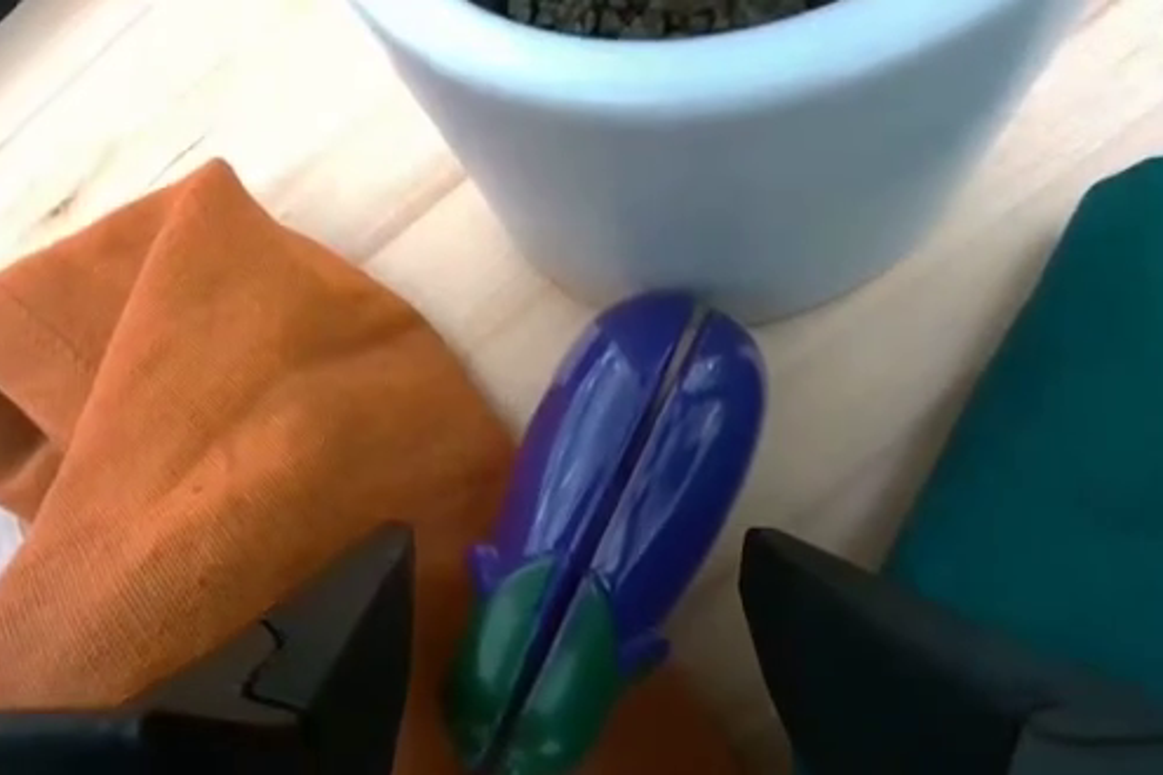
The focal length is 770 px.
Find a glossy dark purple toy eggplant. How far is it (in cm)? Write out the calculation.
Pixel: (642, 430)
Edge pixels: (507, 503), (687, 583)
Apparent size = sqrt((687 - 507)^2 + (583 - 503)^2) = 197 px
Actual size ≈ 2.8 cm
Depth = focal length * actual size / apparent size = 770 * 2.8 / 197 = 10.9 cm
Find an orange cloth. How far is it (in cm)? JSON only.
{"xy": [205, 402], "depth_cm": 11.7}
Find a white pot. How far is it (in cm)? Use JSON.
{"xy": [731, 165], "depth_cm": 8.5}
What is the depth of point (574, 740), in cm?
9.9
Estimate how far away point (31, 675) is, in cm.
9.5
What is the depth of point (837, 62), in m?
0.069
